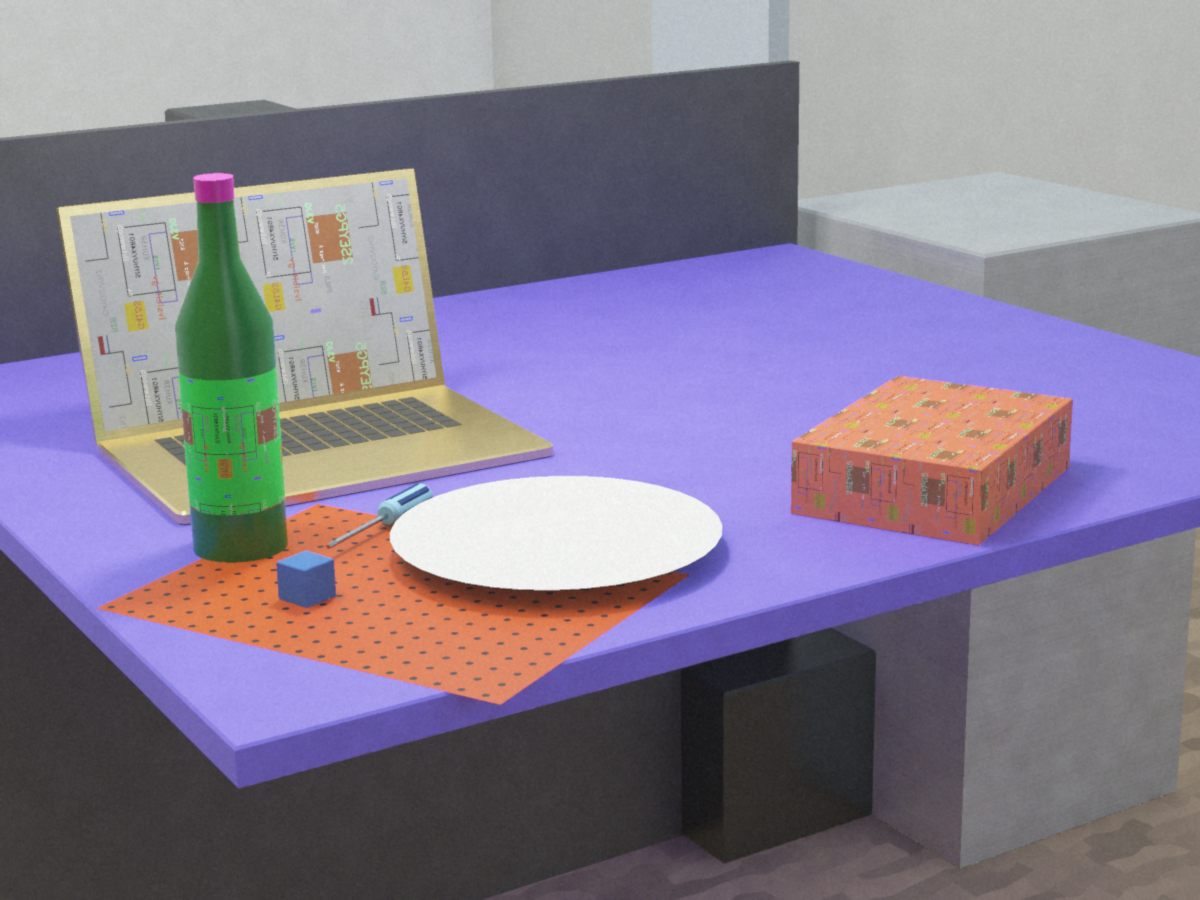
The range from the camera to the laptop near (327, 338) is 2.00 m.
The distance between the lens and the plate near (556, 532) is 1.67 m.
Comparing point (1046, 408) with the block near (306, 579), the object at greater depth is point (1046, 408).
